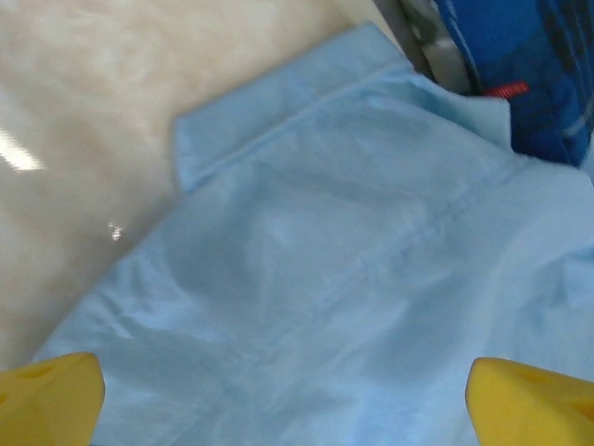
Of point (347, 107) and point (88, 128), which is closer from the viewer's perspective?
point (88, 128)

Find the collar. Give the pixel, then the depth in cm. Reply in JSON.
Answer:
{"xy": [268, 117], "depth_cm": 23.1}

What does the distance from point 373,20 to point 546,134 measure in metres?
0.138

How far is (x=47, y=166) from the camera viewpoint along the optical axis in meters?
0.187

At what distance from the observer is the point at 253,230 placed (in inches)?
8.49

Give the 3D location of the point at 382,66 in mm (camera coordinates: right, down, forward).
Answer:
(54, -98, 252)

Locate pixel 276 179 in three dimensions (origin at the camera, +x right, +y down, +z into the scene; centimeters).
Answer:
(-1.2, -2.5, 22.6)

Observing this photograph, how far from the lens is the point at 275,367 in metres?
0.229

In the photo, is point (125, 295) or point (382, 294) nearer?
point (125, 295)

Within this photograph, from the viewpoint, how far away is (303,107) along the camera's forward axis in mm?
239

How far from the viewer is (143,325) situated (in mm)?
190

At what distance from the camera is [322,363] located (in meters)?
0.239

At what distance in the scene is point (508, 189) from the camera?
0.261 m

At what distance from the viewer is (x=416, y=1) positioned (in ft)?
0.872

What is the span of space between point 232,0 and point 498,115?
178mm

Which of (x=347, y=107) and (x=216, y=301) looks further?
(x=347, y=107)

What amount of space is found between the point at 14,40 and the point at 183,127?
0.083 metres

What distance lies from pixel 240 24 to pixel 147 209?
0.119 metres
